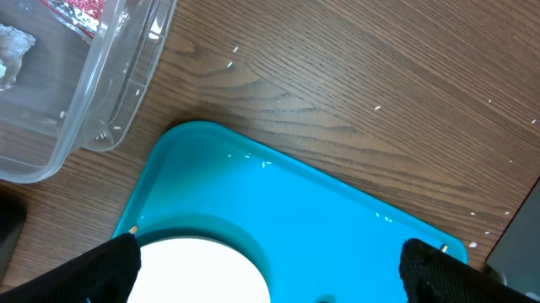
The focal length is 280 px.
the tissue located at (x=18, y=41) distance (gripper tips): 27 centimetres
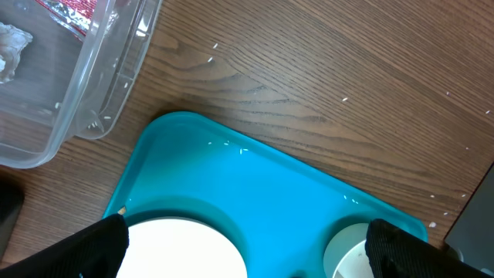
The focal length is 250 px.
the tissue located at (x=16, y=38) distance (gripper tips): 27 centimetres
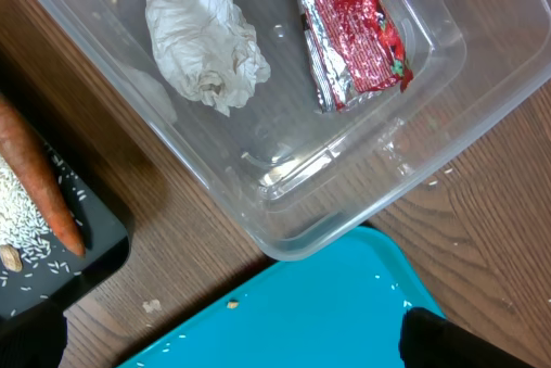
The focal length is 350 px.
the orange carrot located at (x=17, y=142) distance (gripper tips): 21 centimetres
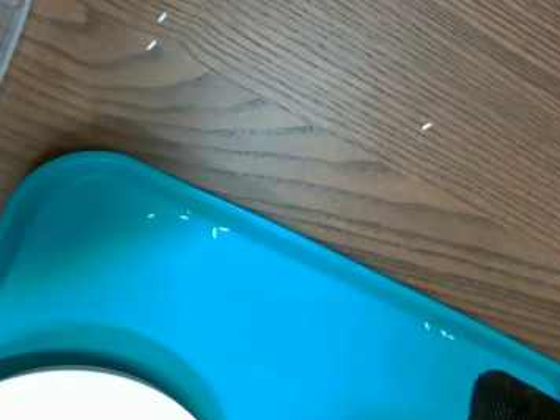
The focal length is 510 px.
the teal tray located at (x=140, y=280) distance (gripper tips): 20 centimetres
